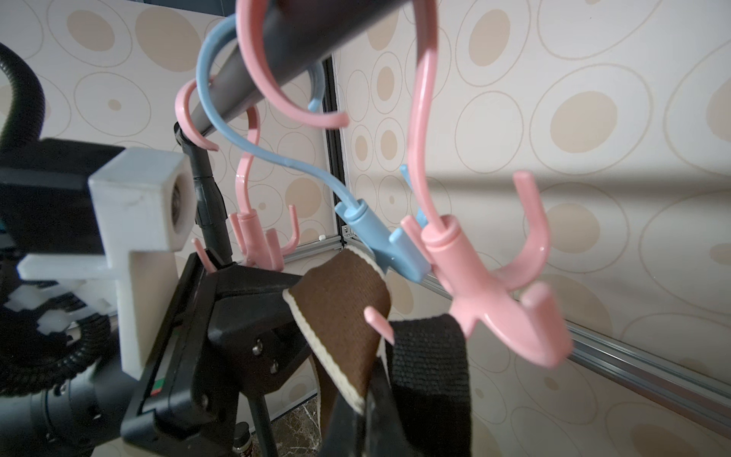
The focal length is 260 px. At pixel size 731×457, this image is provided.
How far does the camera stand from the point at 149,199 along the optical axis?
84mm

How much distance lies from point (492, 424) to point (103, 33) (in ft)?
3.189

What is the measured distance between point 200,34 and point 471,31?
532 millimetres

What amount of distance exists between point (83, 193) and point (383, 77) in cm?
52.8

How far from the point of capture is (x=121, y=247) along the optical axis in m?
0.088

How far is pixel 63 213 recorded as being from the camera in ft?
0.259

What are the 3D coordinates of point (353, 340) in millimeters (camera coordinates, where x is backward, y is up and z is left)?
(-83, -35, 3)

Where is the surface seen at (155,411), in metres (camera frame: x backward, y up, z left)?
(-0.100, -0.067, 0.082)

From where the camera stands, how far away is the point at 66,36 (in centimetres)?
43.0

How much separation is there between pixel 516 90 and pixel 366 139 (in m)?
0.343

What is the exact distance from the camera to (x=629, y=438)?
0.306 meters

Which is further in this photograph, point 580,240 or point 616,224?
point 580,240

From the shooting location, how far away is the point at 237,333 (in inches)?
4.85

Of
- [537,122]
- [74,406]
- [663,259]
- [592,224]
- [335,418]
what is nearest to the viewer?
[335,418]

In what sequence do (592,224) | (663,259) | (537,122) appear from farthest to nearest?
(537,122) > (592,224) > (663,259)

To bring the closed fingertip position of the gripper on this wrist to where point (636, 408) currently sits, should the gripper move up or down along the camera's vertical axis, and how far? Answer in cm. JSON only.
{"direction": "down", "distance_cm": 14.3}

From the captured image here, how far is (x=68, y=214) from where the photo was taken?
0.260ft

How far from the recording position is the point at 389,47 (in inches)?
19.09

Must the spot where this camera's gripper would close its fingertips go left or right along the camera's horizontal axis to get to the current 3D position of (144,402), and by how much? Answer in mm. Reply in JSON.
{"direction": "left", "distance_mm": 90}

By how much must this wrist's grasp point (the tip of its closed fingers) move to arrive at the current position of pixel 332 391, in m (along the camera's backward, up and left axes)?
(-0.033, -0.027, 0.017)

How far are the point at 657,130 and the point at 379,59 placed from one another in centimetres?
43.7

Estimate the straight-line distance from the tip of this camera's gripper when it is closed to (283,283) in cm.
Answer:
7.3

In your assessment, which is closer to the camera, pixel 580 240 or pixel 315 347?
pixel 315 347

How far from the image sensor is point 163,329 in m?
0.127

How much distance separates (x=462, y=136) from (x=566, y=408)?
394 mm

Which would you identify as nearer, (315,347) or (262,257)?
(315,347)

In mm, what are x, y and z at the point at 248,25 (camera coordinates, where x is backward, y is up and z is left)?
(-62, 46, 28)
